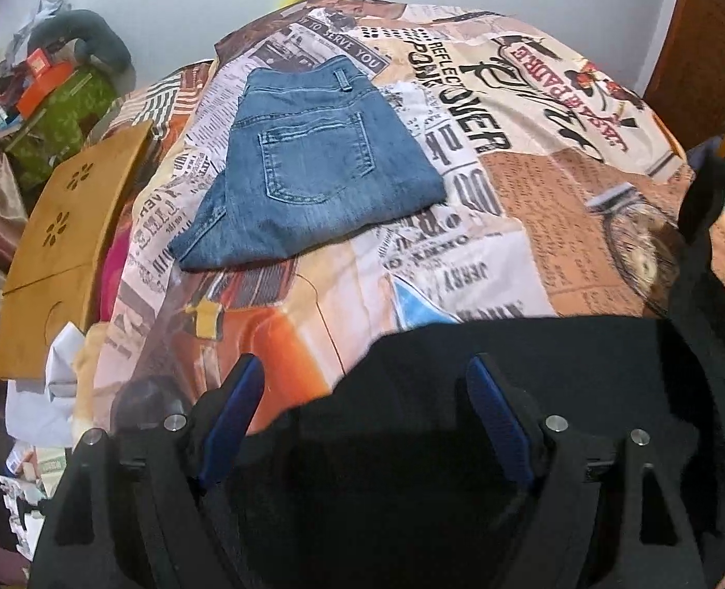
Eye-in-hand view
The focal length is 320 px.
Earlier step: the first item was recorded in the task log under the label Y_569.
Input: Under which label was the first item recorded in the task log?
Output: The label Y_569
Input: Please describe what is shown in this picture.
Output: A folded pair of blue jeans and a piece of black fabric lie on a bed with a newspaper-print cover, with two dark gripper devices in the foreground and assorted items along the left side.
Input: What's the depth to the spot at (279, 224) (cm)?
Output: 26.4 cm
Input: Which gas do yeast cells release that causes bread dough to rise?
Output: Yeast cells release carbon dioxide, which causes bread dough to rise.
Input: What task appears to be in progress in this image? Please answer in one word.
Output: Folding
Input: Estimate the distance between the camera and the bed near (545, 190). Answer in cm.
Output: 24.8 cm
